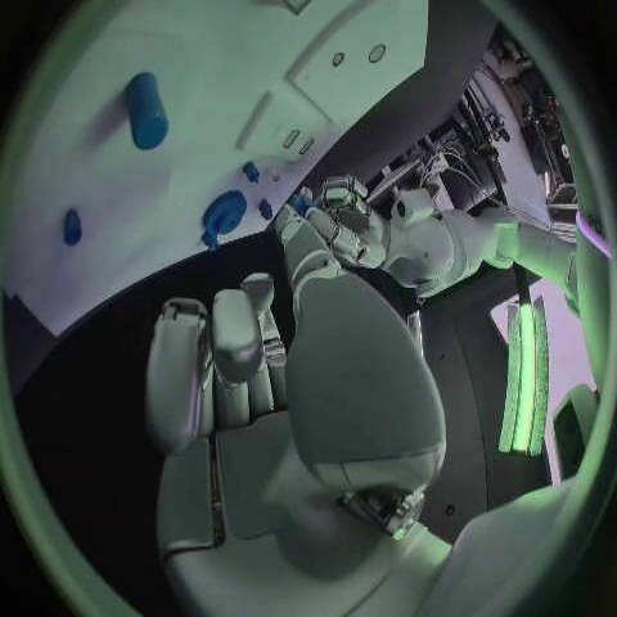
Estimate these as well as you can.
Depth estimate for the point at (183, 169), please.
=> Maybe 10.9 cm.
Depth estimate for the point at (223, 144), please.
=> Maybe 11.9 cm.
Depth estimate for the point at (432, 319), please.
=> Maybe 222.3 cm.
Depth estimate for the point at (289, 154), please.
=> Maybe 18.6 cm.
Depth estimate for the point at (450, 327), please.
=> Maybe 188.8 cm.
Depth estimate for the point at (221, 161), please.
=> Maybe 13.6 cm.
